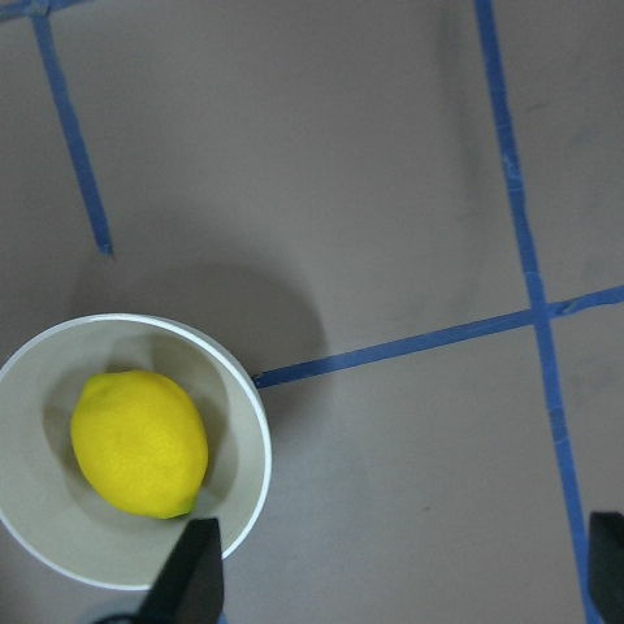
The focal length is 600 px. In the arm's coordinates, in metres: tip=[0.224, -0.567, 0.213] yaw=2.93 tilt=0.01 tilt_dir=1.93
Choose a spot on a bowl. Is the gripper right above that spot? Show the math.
Bowl: at (103, 546)
Spot straight below the gripper: (375, 365)
Gap right in the picture ≈ -0.157 m
Gap up in the picture ≈ -0.092 m
Picture right, in the arm's axes = (cos(yaw), sin(yaw)) = (cos(2.93), sin(2.93)) = (-0.978, 0.210)
Picture up, in the arm's axes = (-sin(yaw), cos(yaw)) = (-0.210, -0.978)
Move = gap right * picture right + gap up * picture up = -0.157 * (-0.978, 0.210) + (-0.092) * (-0.210, -0.978) = (0.173, 0.057) m
New position = tip + move = (0.224, -0.567) + (0.173, 0.057) = (0.397, -0.510) m
Length of the move = sqrt(0.173^2 + 0.057^2) = 0.182 m
Lined up (within 0.02 m)? 0.182 >= 0.02, so no
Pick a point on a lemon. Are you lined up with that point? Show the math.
Lemon: at (138, 436)
Spot straight below the gripper: (375, 365)
Gap right in the picture ≈ -0.129 m
Gap up in the picture ≈ -0.025 m
Picture right, in the arm's axes = (cos(yaw), sin(yaw)) = (cos(2.93), sin(2.93)) = (-0.978, 0.210)
Picture up, in the arm's axes = (-sin(yaw), cos(yaw)) = (-0.210, -0.978)
Move = gap right * picture right + gap up * picture up = -0.129 * (-0.978, 0.210) + (-0.025) * (-0.210, -0.978) = (0.131, -0.003) m
New position = tip + move = (0.224, -0.567) + (0.131, -0.003) = (0.355, -0.570) m
Length of the move = sqrt(0.131^2 + (-0.003)^2) = 0.131 m
Lined up (within 0.02 m)? 0.131 >= 0.02, so no
